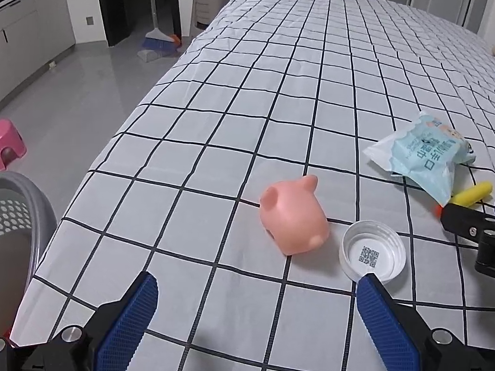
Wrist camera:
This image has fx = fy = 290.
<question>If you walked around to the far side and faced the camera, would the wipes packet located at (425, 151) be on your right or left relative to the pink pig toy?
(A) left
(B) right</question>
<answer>(A)</answer>
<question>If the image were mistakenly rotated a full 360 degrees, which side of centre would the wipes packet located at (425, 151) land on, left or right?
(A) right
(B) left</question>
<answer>(A)</answer>
